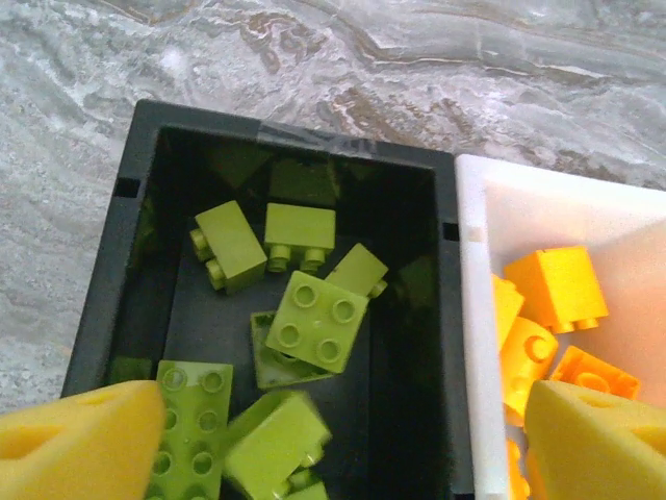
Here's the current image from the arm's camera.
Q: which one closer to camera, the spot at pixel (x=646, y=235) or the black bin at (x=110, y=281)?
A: The black bin at (x=110, y=281).
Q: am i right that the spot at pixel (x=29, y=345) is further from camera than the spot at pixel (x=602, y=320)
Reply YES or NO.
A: NO.
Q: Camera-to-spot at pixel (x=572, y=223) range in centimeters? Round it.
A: 20 centimetres.
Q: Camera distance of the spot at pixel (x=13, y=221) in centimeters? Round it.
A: 19 centimetres.
